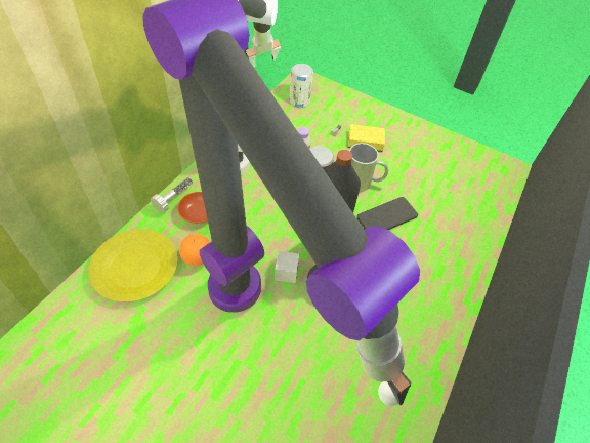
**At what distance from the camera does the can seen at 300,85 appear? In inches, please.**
Roughly 54.1 inches

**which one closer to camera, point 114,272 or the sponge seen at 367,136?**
Point 114,272

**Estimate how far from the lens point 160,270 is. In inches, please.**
Roughly 42.2 inches

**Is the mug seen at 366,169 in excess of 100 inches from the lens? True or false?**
False

